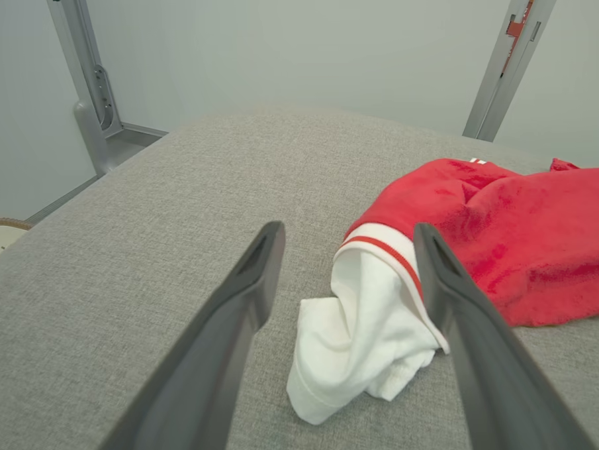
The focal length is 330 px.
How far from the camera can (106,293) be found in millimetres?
214

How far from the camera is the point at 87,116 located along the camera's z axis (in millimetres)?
698

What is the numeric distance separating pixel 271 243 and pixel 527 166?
0.380 meters

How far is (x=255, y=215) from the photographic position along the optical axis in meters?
0.264

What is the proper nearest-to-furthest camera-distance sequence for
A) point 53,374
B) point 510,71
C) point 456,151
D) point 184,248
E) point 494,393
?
point 494,393 < point 53,374 < point 184,248 < point 456,151 < point 510,71

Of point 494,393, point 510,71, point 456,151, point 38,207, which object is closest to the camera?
point 494,393

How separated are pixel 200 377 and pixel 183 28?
896mm

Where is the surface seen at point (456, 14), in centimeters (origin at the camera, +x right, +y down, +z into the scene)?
(30.1, -40.7, 57.4)

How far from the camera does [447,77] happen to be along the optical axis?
0.645 metres

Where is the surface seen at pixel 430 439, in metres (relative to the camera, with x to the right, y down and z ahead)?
(0.065, 0.107, 0.155)

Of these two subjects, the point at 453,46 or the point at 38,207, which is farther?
the point at 38,207

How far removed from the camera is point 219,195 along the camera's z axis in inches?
11.22

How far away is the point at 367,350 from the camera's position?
146mm

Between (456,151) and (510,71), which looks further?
(510,71)

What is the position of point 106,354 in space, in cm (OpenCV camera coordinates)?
(-10.4, 7.0, 18.8)

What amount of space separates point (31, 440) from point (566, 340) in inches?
11.61

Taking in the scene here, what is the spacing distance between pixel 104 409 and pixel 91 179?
729 millimetres

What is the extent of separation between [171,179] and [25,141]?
0.494 m

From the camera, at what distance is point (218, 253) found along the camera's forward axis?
0.775 ft

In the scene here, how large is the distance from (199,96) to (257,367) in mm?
839

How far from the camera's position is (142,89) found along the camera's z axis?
0.912 metres

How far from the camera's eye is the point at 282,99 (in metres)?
0.793
